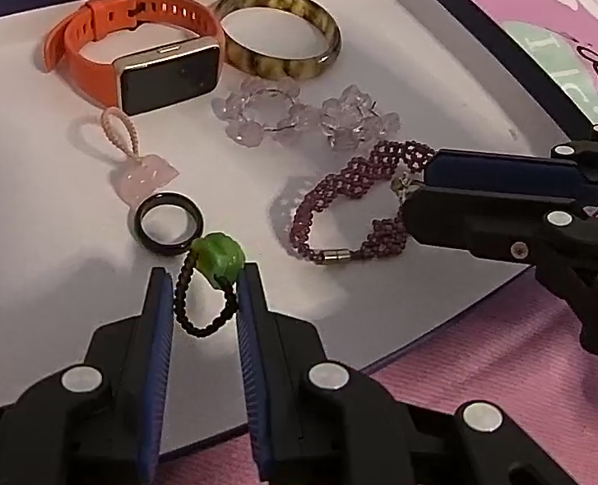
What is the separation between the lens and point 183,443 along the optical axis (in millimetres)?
127

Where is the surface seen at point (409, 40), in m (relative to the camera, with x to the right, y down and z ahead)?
(0.061, -0.103, 0.247)

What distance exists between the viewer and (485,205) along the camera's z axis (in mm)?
138

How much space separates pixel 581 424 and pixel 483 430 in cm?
12.0

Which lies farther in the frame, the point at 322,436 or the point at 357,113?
the point at 357,113

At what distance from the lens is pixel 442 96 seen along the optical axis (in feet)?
0.752

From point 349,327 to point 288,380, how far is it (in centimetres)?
7.3

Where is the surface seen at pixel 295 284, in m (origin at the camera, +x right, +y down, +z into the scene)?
(-0.001, 0.013, 0.161)

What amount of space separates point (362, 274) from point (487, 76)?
141 mm

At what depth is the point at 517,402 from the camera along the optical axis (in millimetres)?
158

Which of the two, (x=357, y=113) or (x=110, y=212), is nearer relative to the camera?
(x=110, y=212)

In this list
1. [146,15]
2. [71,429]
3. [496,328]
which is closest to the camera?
[71,429]

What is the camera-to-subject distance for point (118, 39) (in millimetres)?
197

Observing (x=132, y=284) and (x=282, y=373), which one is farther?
(x=132, y=284)

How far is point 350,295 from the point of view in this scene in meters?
0.164

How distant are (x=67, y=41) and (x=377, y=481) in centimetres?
18.0

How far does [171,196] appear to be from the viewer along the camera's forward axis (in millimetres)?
161

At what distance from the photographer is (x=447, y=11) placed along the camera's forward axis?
24.5 centimetres

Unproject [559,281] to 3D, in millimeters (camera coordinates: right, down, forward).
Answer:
(67, 12, 118)

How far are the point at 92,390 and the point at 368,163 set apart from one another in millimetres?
134

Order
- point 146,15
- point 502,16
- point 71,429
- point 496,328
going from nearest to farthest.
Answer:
point 71,429, point 496,328, point 146,15, point 502,16

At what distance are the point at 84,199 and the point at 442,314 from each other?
0.127m

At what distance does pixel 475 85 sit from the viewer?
0.795ft
